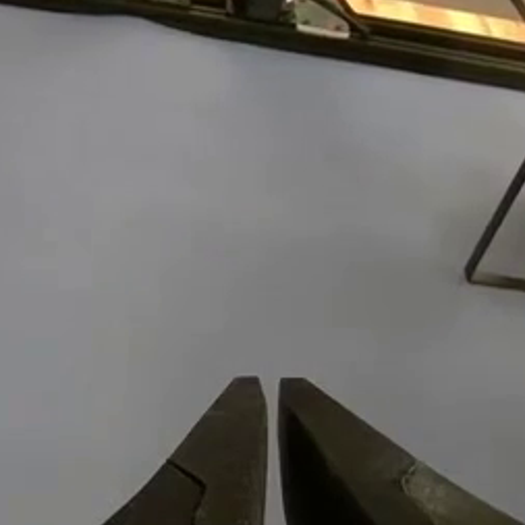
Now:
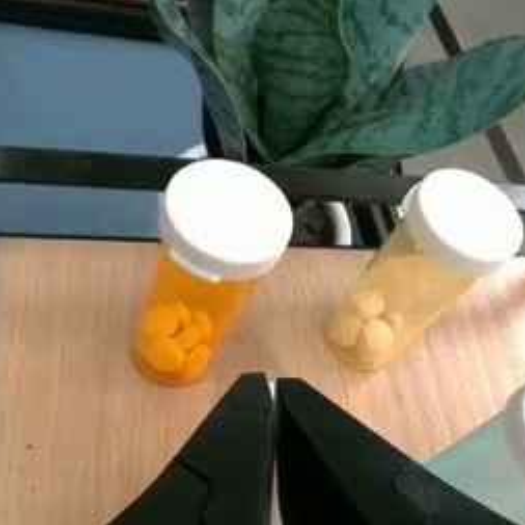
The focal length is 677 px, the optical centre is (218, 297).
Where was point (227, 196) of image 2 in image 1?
out of view
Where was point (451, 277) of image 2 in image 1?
out of view
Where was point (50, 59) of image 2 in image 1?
[436, 88]
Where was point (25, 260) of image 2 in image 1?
out of view
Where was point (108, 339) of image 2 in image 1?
out of view
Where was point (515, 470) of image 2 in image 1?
out of view
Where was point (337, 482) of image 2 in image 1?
on the gripper
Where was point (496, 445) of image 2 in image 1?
out of view
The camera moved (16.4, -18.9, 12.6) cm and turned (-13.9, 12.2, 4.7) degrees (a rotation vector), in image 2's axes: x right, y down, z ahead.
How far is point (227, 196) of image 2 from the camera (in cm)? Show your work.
Same point in image 1: out of view, so can't triangulate
Estimated depth ≈ 14.1 cm
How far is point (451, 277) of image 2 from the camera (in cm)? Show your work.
Same point in image 1: out of view, so can't triangulate
Estimated depth ≈ 15.5 cm
